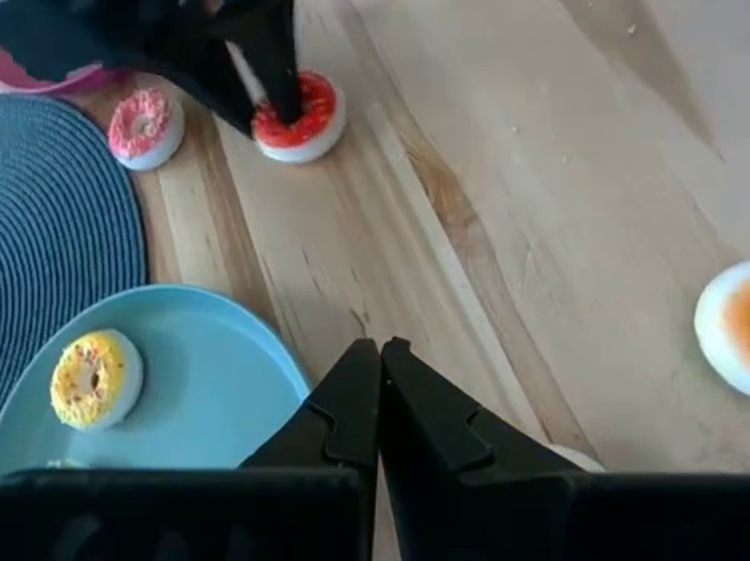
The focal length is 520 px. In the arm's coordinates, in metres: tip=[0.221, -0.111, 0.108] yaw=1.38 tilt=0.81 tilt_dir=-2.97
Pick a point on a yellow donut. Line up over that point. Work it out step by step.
Yellow donut: at (87, 379)
Going straight down, the gripper lands at: (459, 426)
Gap right in the image ≈ -0.171 m
Gap up in the image ≈ 0.026 m
Image right, in the arm's axes = (cos(yaw), sin(yaw)) = (cos(1.38), sin(1.38)) = (0.190, 0.982)
Image up, in the arm's axes = (-sin(yaw), cos(yaw)) = (-0.982, 0.190)
Move = gap right × image right + gap up × image up = -0.171 × (0.190, 0.982) + 0.026 × (-0.982, 0.190) = (-0.058, -0.163) m
New position = tip + move = (0.221, -0.111) + (-0.058, -0.163) = (0.163, -0.274) m
Length of the move = √((-0.058)² + (-0.163)²) = 0.173 m
Lined up before moving (within 0.02 m)? 0.173 ≥ 0.02, so no
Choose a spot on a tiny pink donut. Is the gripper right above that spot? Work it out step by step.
Tiny pink donut: at (146, 130)
Going straight down, the gripper lands at: (459, 426)
Gap right in the image ≈ -0.158 m
Gap up in the image ≈ 0.167 m
Image right, in the arm's axes = (cos(yaw), sin(yaw)) = (cos(1.38), sin(1.38)) = (0.190, 0.982)
Image up, in the arm's axes = (-sin(yaw), cos(yaw)) = (-0.982, 0.190)
Move = gap right × image right + gap up × image up = -0.158 × (0.190, 0.982) + 0.167 × (-0.982, 0.190) = (-0.194, -0.123) m
New position = tip + move = (0.221, -0.111) + (-0.194, -0.123) = (0.027, -0.234) m
Length of the move = √((-0.194)² + (-0.123)²) = 0.230 m
Lined up (within 0.02 m)? 0.230 ≥ 0.02, so no
